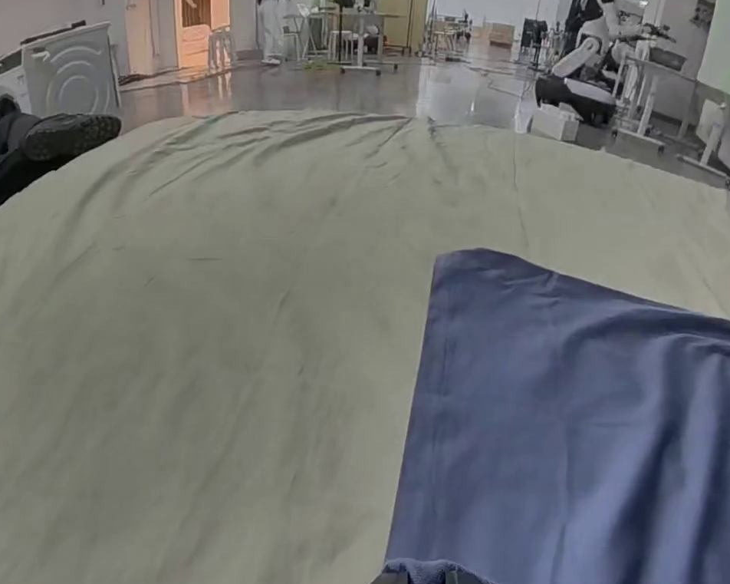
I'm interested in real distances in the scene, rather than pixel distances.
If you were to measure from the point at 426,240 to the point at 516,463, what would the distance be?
25.3cm

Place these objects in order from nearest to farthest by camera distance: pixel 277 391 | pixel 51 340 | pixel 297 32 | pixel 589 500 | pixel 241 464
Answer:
pixel 589 500 → pixel 241 464 → pixel 277 391 → pixel 51 340 → pixel 297 32

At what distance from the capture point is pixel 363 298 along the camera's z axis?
13.41 inches

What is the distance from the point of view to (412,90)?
4.10 metres

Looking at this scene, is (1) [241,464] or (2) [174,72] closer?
(1) [241,464]

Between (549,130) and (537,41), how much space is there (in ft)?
12.79

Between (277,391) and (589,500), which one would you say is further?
(277,391)

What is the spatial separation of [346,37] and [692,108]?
4.35 meters

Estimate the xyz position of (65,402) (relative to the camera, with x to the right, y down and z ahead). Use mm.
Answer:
(-212, 64, 257)

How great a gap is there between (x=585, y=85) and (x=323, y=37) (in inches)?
161.54

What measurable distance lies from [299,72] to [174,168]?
5.19 meters

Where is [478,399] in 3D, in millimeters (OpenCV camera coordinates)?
(68, 64, 251)

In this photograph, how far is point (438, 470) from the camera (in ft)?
0.69

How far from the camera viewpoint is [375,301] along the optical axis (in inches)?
13.26

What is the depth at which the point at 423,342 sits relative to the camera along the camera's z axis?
0.30 meters

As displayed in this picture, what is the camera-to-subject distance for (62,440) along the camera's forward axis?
9.07 inches

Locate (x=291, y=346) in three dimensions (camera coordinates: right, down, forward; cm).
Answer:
(-5.1, 3.6, 29.6)

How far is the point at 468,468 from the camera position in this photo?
211 mm

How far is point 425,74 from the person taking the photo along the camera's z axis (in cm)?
501.5

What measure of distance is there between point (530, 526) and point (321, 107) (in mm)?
3712

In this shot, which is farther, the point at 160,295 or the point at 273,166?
the point at 273,166

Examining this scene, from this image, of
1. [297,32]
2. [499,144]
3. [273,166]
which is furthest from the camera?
[297,32]

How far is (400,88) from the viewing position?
13.699 feet
